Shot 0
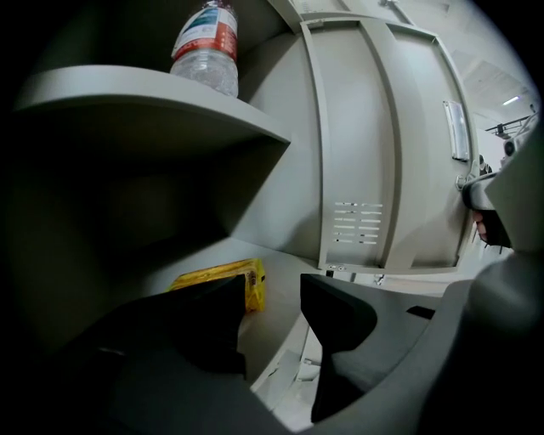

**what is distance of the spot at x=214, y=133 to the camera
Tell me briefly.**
Looks like 13.4 centimeters.

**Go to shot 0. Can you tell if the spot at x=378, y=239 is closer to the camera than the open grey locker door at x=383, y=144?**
No

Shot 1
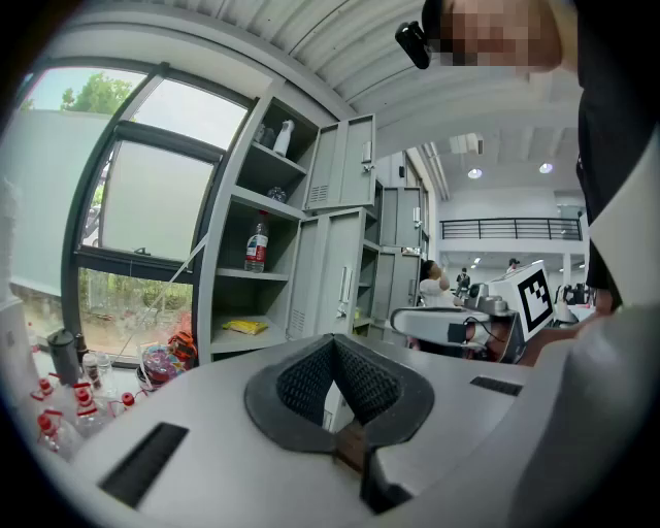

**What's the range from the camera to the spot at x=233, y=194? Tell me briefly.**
Looks like 37.7 centimeters.

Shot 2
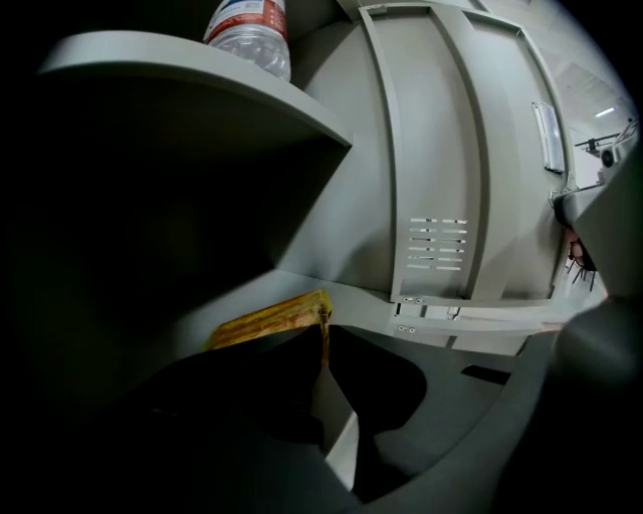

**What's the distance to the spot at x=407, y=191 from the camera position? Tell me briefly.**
Depth: 14.5 centimeters.

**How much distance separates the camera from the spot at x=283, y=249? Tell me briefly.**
Around 28.2 centimeters.

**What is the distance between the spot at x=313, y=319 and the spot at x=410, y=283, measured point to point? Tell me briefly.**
Roughly 12.9 centimeters in a straight line.

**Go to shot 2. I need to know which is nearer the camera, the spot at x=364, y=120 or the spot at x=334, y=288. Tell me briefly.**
The spot at x=364, y=120 is nearer.

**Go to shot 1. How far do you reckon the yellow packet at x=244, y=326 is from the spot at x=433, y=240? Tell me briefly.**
575.4 centimeters or so.

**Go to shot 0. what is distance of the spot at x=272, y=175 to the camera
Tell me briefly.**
Estimated at 21.4 centimeters.

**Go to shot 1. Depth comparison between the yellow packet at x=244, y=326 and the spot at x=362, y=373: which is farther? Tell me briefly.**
That's the yellow packet at x=244, y=326.

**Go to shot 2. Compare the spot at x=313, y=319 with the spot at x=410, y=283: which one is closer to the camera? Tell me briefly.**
That's the spot at x=313, y=319.

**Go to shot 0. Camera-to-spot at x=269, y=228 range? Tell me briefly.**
24.7 centimeters, roughly.

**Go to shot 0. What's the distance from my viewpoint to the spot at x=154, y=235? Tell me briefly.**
I'd say 29.7 centimeters.

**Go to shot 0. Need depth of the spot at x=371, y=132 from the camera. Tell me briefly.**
I'd say 11.9 centimeters.

